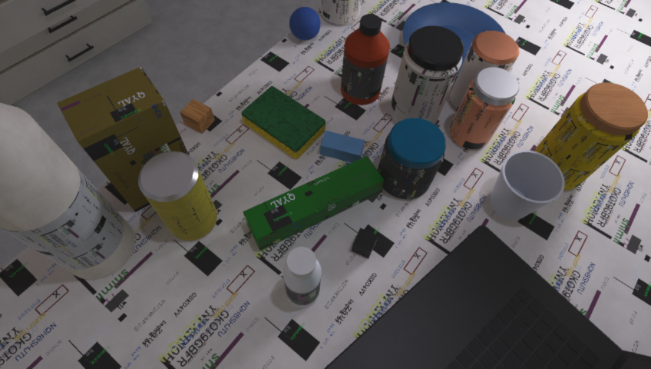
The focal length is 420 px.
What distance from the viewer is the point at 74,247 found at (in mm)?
452

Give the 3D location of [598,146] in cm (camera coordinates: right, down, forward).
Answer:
(33.7, -4.7, 51.9)

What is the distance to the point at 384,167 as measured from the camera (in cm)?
57.1

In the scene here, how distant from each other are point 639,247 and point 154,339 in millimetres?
647

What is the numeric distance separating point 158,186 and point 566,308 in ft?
1.672

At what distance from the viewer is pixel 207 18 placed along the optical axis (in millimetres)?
2002

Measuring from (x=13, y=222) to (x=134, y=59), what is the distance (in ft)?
5.516

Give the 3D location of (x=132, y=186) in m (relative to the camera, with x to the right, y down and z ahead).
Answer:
(-0.245, 0.002, 0.534)

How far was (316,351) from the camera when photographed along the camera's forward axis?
498 millimetres

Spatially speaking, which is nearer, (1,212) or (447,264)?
(1,212)

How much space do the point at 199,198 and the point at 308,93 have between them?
0.286m

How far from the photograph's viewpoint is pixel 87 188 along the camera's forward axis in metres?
0.438

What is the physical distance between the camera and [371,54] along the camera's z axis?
599 mm

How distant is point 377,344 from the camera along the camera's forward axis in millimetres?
493

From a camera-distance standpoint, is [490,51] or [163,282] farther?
[490,51]

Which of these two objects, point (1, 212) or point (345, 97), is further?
point (345, 97)

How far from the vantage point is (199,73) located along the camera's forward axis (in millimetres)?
1828
